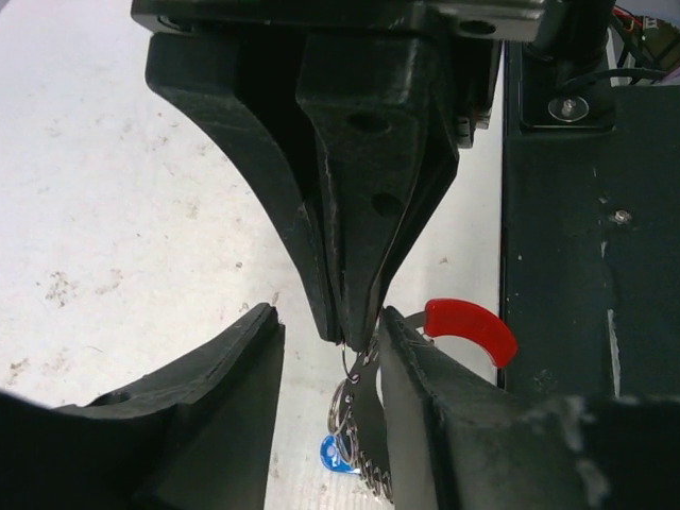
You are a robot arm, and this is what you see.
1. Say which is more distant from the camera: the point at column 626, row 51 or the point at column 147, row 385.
the point at column 626, row 51
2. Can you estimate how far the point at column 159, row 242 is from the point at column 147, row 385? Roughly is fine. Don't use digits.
thirty-three centimetres
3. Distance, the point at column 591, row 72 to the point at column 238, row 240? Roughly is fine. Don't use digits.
thirty-three centimetres
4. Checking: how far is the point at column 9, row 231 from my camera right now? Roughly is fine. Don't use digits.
forty-three centimetres
